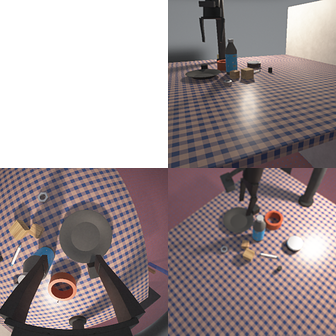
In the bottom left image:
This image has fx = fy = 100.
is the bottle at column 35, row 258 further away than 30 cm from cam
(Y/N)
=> N.
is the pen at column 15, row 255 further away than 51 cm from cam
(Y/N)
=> N.
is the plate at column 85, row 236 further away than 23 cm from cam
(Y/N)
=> Y.
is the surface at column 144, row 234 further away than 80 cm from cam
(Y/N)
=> Y.
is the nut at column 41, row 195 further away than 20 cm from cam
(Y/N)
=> Y.
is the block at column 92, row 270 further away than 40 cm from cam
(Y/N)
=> N.
